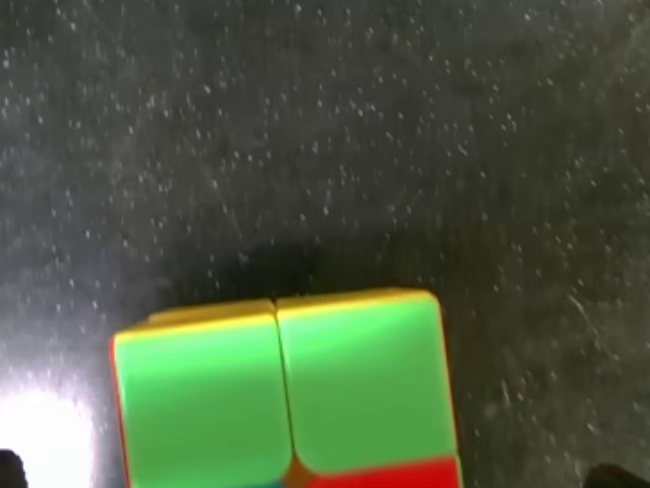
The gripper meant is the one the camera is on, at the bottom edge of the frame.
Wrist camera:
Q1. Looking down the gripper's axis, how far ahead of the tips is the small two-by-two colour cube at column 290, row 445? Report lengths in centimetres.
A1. 0.5

